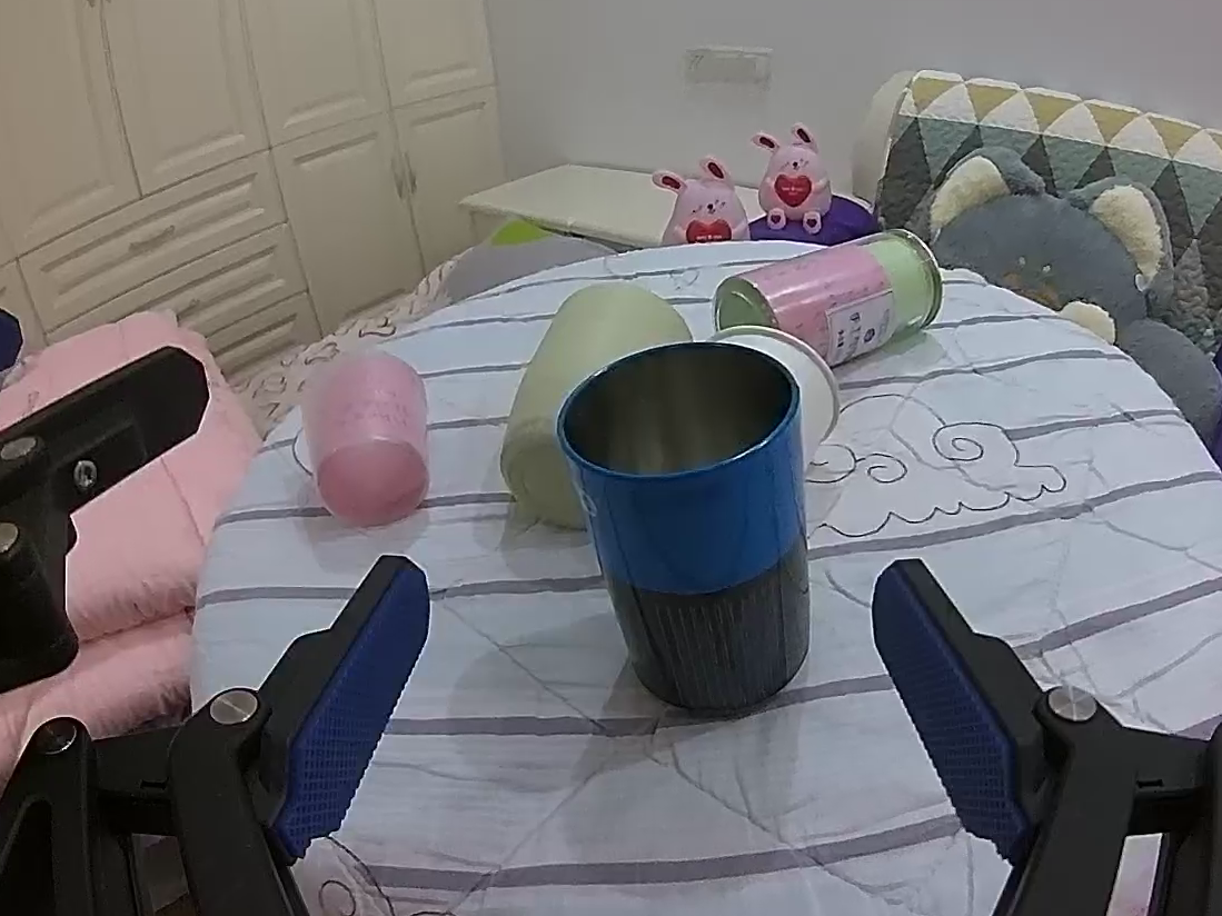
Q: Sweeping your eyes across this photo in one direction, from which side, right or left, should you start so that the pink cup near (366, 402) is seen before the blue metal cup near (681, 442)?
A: left
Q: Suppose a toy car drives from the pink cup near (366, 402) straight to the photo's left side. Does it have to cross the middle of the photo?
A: no
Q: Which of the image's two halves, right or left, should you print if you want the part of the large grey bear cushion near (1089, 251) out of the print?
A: left
